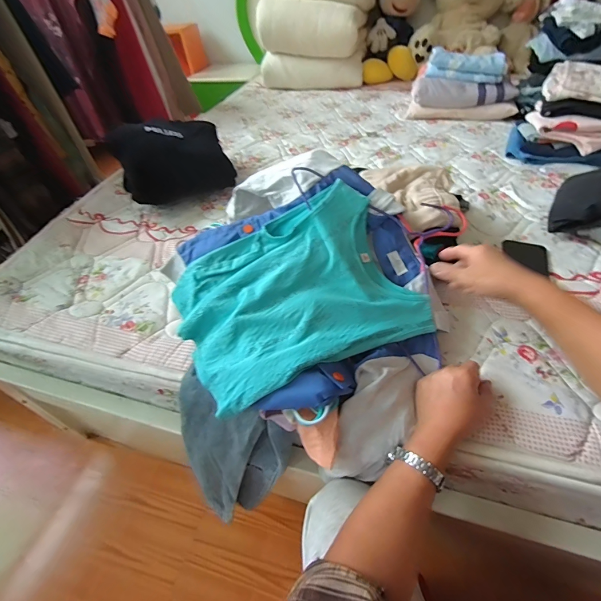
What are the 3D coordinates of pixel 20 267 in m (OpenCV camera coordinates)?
(-0.596, -0.071, 0.690)

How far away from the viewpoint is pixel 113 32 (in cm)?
113.8

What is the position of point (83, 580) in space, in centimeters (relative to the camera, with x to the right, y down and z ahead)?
(-38.8, 50.0, 57.9)

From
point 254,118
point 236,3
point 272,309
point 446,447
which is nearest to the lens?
point 446,447

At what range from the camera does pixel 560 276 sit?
618mm

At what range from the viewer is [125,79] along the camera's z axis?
3.981 ft

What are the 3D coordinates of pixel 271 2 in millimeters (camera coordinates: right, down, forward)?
(-120, -1239, 1349)

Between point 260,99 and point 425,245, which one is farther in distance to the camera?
point 260,99

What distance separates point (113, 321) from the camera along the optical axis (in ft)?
1.914

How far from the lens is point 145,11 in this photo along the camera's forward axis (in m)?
1.184

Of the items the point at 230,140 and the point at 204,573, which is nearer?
the point at 204,573

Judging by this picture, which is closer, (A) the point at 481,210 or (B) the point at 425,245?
(B) the point at 425,245

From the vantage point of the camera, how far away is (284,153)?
3.444 feet

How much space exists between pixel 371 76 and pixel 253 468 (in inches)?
67.83

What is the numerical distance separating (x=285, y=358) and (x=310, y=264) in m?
0.156

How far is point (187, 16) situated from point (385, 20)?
1220mm

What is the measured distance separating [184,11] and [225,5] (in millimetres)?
250

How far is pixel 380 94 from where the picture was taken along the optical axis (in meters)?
1.451

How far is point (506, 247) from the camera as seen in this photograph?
26.71 inches

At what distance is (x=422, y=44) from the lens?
146.4cm

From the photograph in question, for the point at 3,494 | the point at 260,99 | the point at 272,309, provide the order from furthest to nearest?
the point at 260,99, the point at 3,494, the point at 272,309

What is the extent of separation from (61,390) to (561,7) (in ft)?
6.158

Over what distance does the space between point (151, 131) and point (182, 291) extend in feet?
1.771
